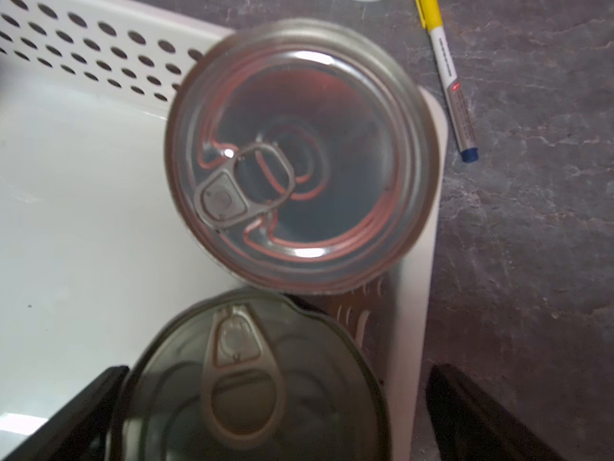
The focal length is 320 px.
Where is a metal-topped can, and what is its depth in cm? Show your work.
Pixel: (301, 151)
Opposite edges: (202, 57), (401, 256)
Apparent span = sqrt((401 - 202)**2 + (256 - 57)**2) = 281 px
Physical span ~ 8.6 cm
Distance = focal length * physical span / apparent span = 320 * 8.6 / 281 = 9.8 cm
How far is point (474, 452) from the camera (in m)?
0.077
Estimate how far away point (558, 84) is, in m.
0.252
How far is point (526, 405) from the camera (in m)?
0.195
